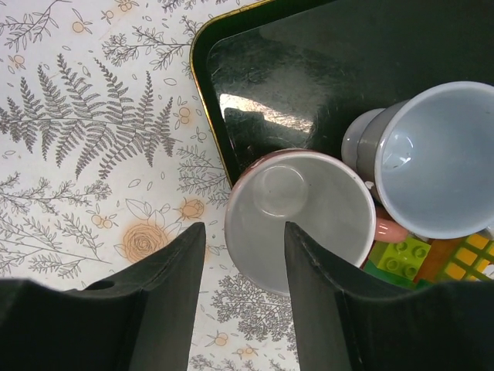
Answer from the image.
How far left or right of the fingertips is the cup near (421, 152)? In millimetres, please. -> About 128 millimetres right.
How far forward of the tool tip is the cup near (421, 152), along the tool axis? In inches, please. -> About 3.2 inches.
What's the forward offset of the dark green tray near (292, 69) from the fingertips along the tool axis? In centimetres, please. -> The dark green tray near (292, 69): 15.0 centimetres.
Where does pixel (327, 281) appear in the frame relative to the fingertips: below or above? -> Pixel (327, 281) appears below the fingertips in the frame.
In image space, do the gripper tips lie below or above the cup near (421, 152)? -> The gripper tips appear below the cup near (421, 152) in the image.
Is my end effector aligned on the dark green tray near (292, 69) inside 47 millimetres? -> Yes
